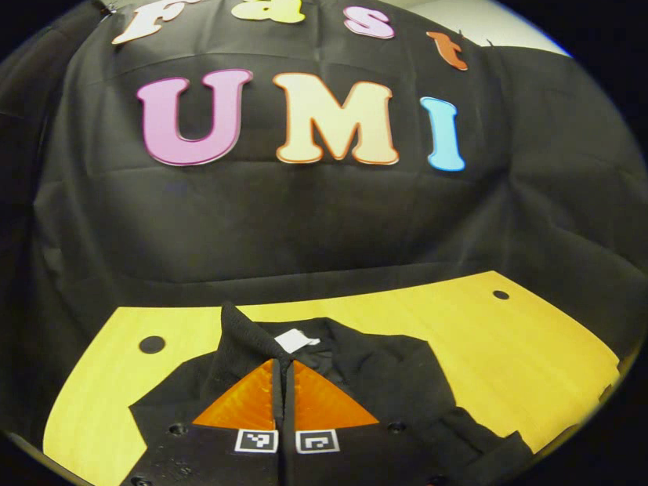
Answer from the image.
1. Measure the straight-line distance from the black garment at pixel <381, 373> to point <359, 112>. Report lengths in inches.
25.4
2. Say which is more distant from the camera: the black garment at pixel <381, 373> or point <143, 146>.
point <143, 146>
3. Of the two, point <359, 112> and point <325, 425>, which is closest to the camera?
point <325, 425>
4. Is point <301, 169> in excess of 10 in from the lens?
yes
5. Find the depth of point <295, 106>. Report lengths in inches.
20.4
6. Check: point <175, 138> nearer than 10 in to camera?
no
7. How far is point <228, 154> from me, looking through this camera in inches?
20.1
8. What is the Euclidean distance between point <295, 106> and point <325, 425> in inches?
25.2
